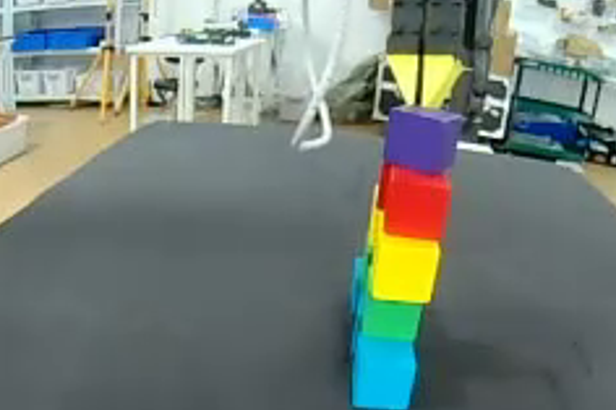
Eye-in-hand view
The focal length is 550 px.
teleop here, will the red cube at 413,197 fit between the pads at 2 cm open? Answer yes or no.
No
